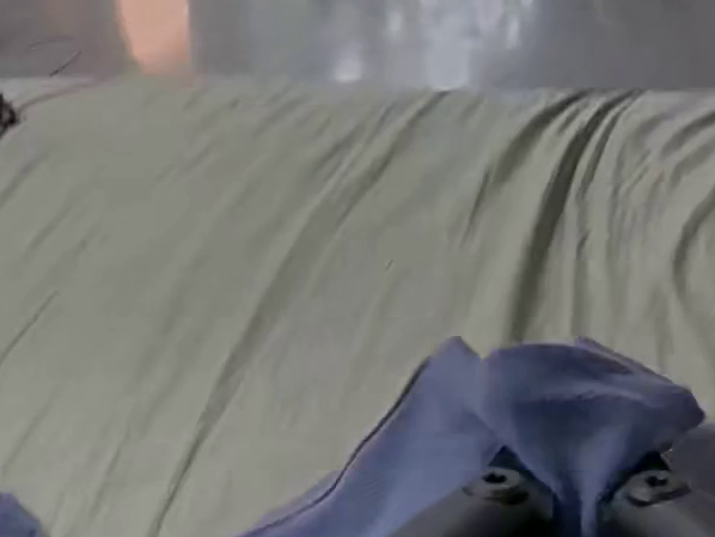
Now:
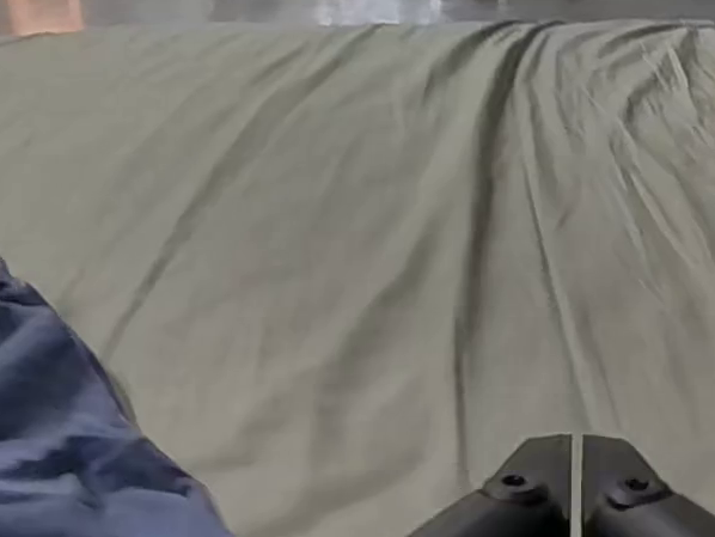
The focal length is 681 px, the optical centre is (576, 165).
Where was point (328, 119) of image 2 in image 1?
[371, 244]
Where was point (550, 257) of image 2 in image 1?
hidden
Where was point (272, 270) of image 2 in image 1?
[299, 457]
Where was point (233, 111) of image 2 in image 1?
[281, 223]
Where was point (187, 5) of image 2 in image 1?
out of view
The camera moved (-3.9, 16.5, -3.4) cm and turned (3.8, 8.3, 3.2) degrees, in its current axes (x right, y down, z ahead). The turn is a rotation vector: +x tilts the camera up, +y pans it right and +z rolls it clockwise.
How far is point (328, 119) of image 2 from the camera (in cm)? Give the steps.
In image 1: (371, 244)
Lens distortion: too large to triangulate
Estimated depth ≈ 59.3 cm
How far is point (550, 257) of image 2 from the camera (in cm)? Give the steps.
In image 1: hidden, so can't triangulate
Estimated depth ≈ 43.0 cm
